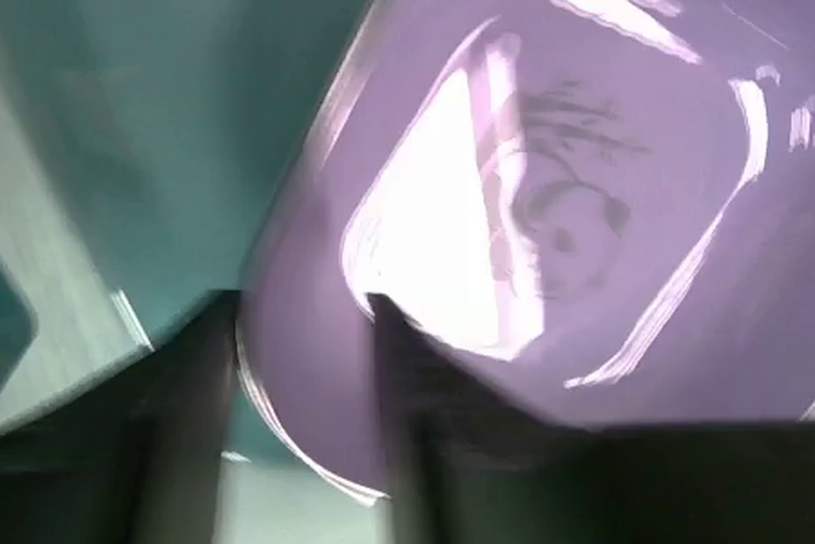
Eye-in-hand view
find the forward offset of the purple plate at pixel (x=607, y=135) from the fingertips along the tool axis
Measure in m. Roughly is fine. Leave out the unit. 0.05
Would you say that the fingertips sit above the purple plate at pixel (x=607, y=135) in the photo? no
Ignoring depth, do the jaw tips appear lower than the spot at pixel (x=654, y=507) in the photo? no
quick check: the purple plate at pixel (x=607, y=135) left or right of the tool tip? right
